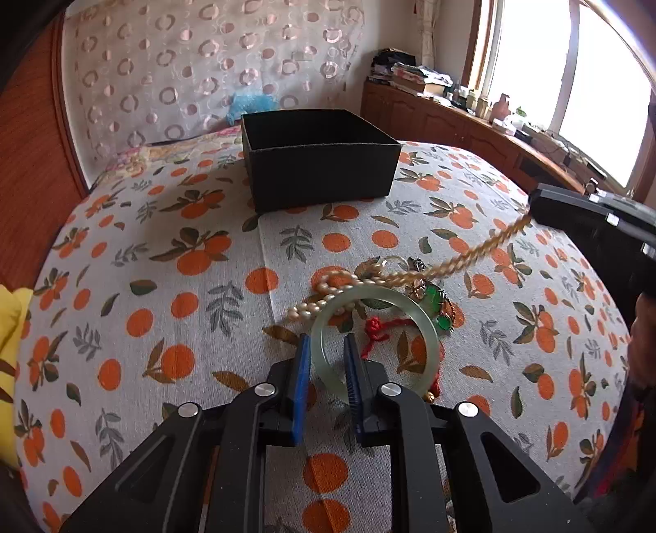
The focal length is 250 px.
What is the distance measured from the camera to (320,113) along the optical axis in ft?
0.82

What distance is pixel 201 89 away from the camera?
129.2cm

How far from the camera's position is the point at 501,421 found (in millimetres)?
105

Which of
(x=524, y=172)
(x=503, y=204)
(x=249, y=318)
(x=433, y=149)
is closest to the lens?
(x=249, y=318)

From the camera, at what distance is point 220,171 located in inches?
9.61

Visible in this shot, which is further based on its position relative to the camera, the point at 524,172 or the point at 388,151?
the point at 524,172

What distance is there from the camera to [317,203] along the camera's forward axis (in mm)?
211

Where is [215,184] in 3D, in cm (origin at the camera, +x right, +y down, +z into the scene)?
(-11.5, -9.7, 22.7)

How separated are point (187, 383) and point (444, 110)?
172.6 centimetres

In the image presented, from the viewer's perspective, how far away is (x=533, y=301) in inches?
6.52

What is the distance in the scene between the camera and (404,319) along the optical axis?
0.14 m

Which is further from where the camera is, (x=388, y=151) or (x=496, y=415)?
(x=388, y=151)

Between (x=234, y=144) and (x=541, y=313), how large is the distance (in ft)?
4.07

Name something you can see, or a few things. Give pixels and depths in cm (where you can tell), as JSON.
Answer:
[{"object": "wooden cabinet", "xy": [443, 119], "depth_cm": 122.1}, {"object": "pearl strand", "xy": [463, 258]}, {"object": "orange-print cloth", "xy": [172, 263], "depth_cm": 15.8}, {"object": "black box", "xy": [320, 164], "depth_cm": 18.0}, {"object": "pale green bangle", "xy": [371, 329]}, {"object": "window", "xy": [574, 82]}]

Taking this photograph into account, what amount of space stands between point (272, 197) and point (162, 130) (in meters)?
2.01

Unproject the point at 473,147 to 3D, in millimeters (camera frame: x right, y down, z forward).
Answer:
(830, -747, 1116)

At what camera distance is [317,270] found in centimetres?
16.5

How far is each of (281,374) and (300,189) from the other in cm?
14.9
